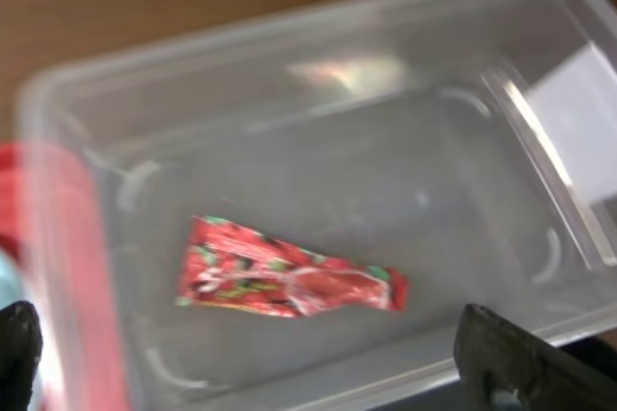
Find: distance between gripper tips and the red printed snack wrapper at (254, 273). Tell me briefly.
About 18.5 centimeters from the red printed snack wrapper.

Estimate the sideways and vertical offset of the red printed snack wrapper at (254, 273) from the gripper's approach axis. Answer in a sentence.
Move 0.3 centimeters right and 10.7 centimeters down.

